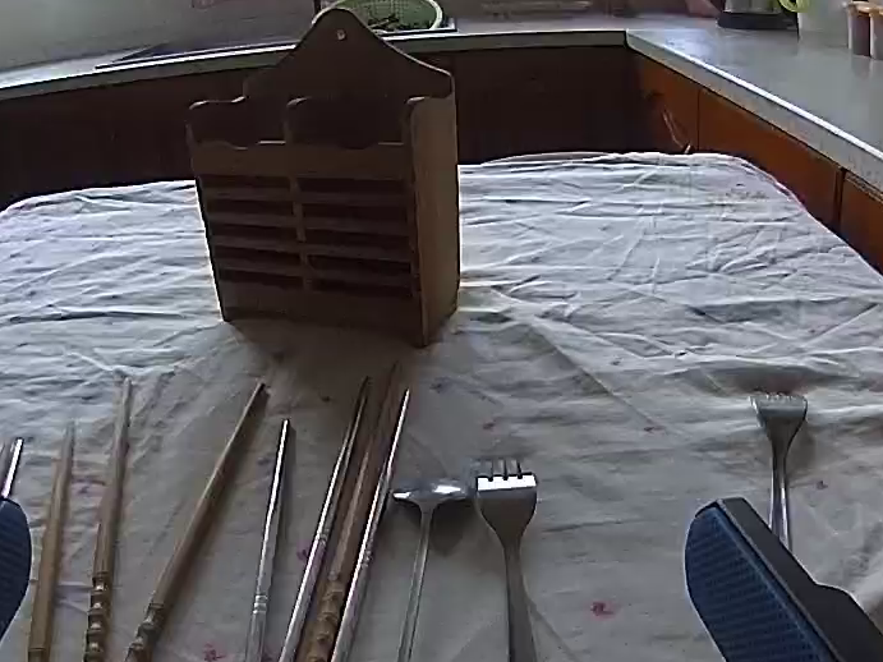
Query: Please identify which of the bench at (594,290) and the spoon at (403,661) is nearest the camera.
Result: spoon
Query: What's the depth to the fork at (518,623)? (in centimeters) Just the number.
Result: 24.9
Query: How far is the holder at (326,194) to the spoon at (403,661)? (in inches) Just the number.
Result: 10.6
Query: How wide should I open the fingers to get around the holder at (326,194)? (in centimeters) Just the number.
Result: 16.1
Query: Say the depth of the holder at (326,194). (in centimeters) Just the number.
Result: 44.4
